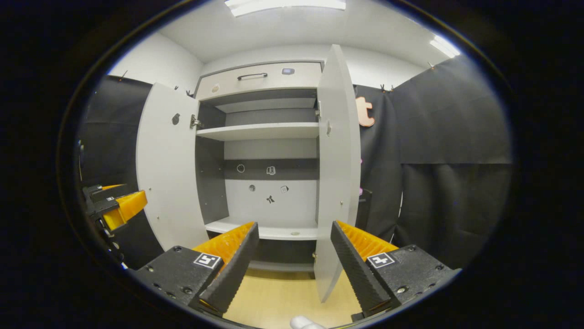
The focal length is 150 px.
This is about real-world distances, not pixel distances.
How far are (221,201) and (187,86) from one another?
1435 mm

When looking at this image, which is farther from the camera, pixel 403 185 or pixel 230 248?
pixel 403 185

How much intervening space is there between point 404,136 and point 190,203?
142.7cm

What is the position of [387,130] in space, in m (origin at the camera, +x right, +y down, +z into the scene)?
(0.768, -0.342, 0.973)

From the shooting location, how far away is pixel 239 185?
0.81m

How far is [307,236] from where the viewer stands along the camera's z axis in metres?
0.50

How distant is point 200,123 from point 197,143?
0.10m

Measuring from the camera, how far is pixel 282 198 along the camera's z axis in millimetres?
810

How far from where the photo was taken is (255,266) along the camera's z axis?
0.61 meters

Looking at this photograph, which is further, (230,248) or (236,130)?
(236,130)

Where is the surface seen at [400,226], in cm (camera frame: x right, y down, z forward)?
(91.0, 55.9, 89.8)

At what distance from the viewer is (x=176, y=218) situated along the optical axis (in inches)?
13.53

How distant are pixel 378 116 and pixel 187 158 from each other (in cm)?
128.8

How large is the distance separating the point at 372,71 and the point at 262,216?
172.5cm

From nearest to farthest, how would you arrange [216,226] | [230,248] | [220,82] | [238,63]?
[230,248] < [220,82] < [216,226] < [238,63]

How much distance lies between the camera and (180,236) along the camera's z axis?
33.9cm

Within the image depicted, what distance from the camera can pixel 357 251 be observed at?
83 millimetres

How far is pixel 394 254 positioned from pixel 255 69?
67.0cm

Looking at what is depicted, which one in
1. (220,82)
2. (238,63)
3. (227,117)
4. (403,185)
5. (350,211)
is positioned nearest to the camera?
(350,211)

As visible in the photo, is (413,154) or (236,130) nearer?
(236,130)

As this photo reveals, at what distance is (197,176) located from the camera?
50.9cm

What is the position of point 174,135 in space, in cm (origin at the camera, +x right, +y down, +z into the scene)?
(-38.0, -11.7, 34.5)

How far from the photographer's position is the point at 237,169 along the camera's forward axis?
80.1 cm
